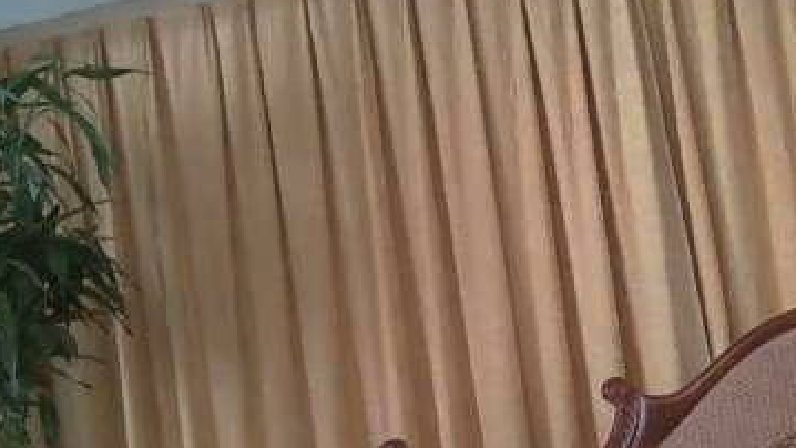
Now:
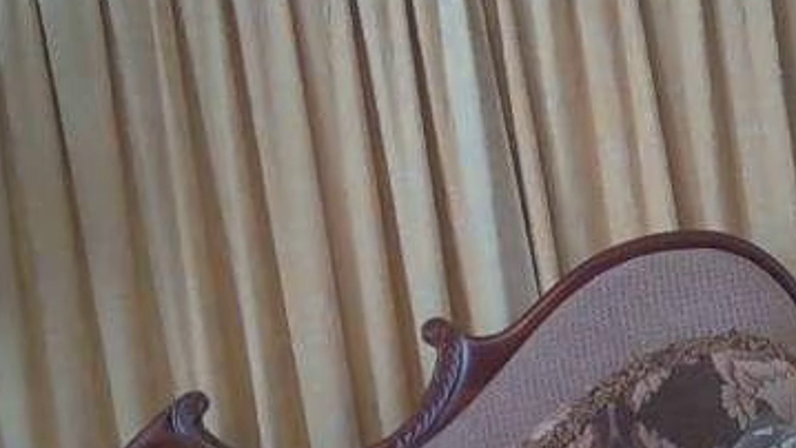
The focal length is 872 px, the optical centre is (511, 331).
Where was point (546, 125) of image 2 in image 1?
[718, 191]
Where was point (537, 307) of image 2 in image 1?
[711, 369]
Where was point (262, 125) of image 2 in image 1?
[453, 196]
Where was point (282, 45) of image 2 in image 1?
[472, 123]
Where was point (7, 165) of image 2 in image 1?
[235, 234]
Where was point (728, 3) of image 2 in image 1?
out of view
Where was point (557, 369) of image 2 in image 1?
[731, 429]
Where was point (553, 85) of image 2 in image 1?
[724, 153]
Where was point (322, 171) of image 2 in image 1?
[506, 237]
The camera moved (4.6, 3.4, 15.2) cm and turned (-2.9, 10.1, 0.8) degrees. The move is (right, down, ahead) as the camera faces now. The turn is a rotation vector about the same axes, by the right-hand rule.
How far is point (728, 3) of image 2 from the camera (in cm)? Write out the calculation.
Match in image 1: out of view, so can't triangulate
Depth ≈ 241.3 cm
